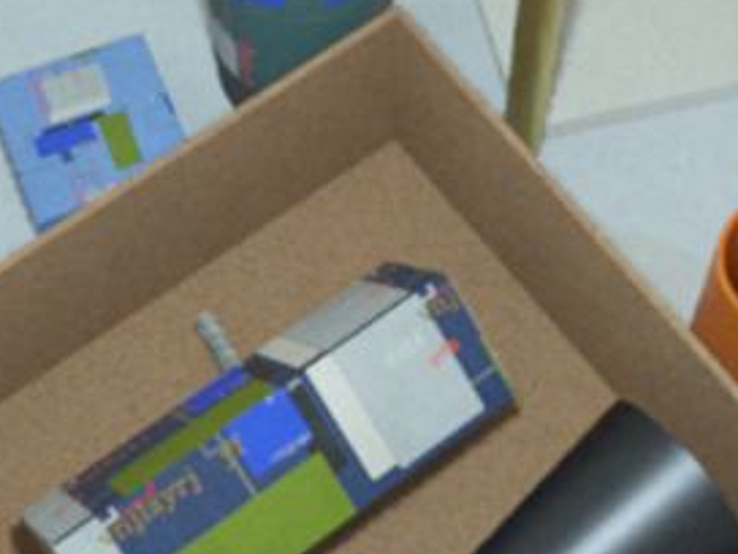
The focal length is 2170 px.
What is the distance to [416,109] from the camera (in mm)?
1010

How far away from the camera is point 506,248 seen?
1018mm

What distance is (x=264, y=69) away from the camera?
1.012m

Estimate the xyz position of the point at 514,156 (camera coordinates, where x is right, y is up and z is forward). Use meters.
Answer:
(0.063, 0.052, 0.937)

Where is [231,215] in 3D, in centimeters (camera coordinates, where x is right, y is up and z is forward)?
(-6.3, 2.8, 101.0)

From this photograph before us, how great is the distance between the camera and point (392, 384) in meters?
0.925

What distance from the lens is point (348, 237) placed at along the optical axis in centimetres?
104.2

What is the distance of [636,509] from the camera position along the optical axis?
2.765 feet

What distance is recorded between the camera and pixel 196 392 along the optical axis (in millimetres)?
970

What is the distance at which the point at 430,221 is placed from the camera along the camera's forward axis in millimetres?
1046
